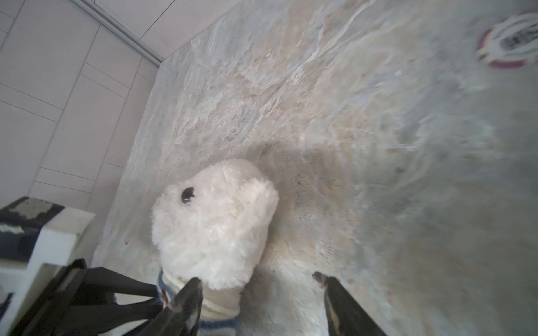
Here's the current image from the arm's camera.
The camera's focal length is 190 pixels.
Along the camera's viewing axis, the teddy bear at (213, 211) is 15.3 cm out.
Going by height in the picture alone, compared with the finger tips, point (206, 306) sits lower.
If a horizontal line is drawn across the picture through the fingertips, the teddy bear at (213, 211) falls above it.
